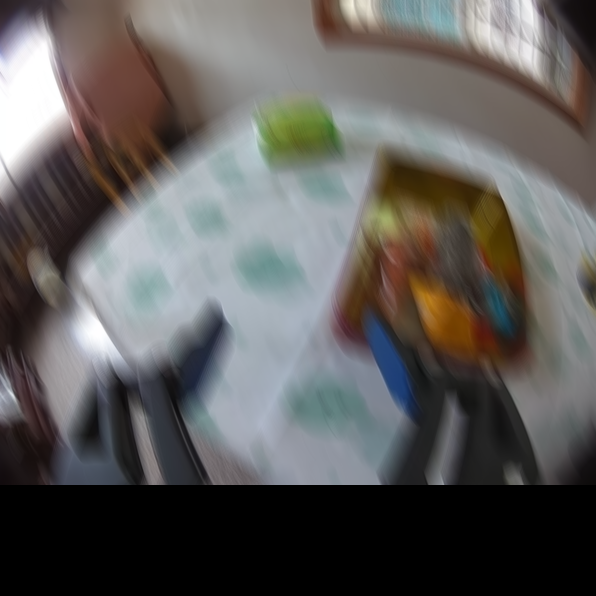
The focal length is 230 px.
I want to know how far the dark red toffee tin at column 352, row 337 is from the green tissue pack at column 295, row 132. 318mm.
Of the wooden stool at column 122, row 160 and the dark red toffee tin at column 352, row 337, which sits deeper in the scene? The wooden stool.
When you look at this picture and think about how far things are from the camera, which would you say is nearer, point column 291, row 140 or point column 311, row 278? Point column 311, row 278.
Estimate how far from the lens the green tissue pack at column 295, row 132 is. 337mm.
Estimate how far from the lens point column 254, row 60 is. 1045mm.
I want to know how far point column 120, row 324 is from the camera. 202mm.
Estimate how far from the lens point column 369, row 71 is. 852mm.
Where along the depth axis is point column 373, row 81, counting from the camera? 886mm.
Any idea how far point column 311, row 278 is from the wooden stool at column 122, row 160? 1080mm.
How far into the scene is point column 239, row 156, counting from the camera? 389mm.
